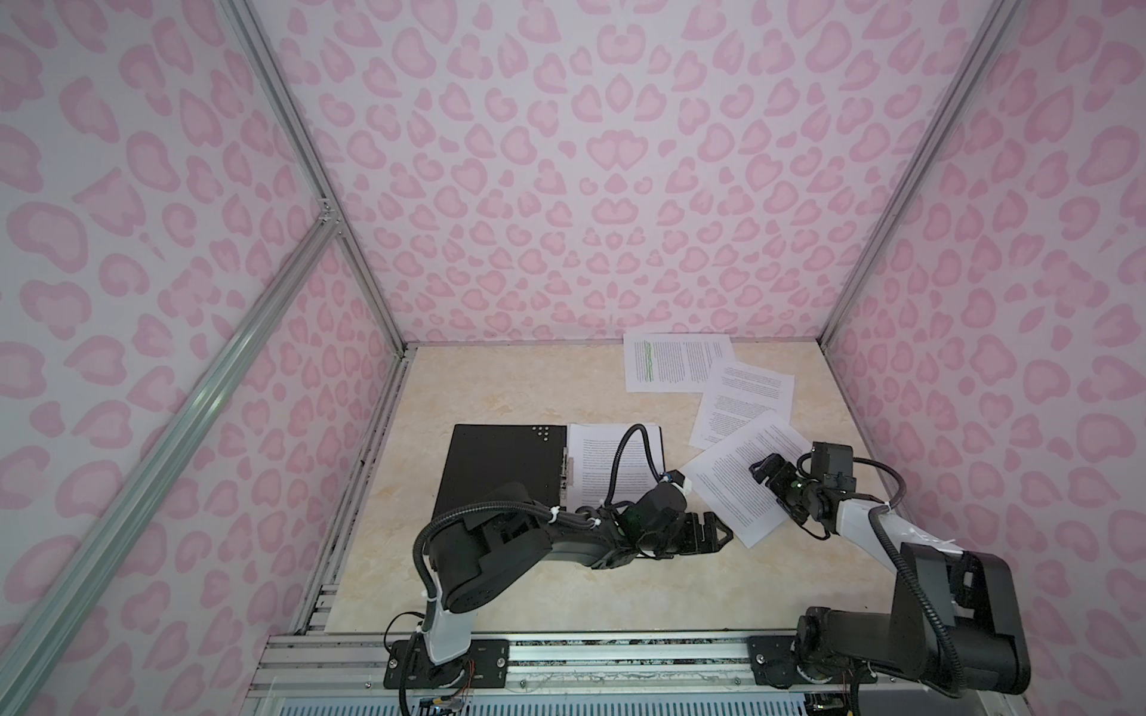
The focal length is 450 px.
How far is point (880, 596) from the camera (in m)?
0.823
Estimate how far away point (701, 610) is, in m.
0.808
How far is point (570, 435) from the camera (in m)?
1.029
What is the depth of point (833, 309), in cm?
119.3
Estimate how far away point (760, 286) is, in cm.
113.8
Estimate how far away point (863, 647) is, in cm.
55.6
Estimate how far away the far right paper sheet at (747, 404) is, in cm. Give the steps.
Real size ≈ 22.1 cm
Opposite edges: (701, 400), (793, 407)
Size in the image = sqrt((793 - 701)^2 + (407 - 400)^2) = 92 px
Depth = focal length * real size / size in the image = 450 * 22.1 / 92 = 108.1 cm
